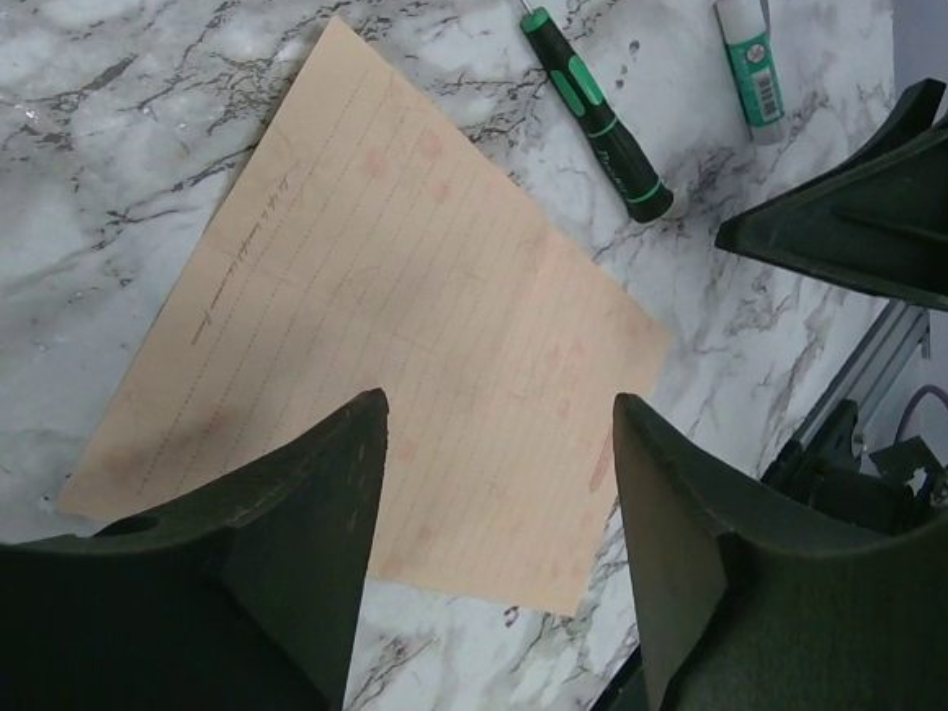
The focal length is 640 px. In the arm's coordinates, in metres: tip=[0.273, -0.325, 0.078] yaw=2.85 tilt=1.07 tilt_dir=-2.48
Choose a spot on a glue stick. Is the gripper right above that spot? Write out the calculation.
Glue stick: at (749, 59)
Spot straight below the gripper: (353, 378)
Offset right in the image ≈ 0.221 m
Offset up in the image ≈ 0.141 m
Image right, in the arm's axes = (cos(yaw), sin(yaw)) = (cos(2.85), sin(2.85)) = (-0.958, 0.287)
Image up, in the arm's axes = (-sin(yaw), cos(yaw)) = (-0.287, -0.958)
Move = offset right × image right + offset up × image up = 0.221 × (-0.958, 0.287) + 0.141 × (-0.287, -0.958) = (-0.252, -0.072) m
New position = tip + move = (0.273, -0.325) + (-0.252, -0.072) = (0.021, -0.397) m
Length of the move = √((-0.252)² + (-0.072)²) = 0.262 m
Lined up (within 0.02 m)? 0.262 ≥ 0.02, so no
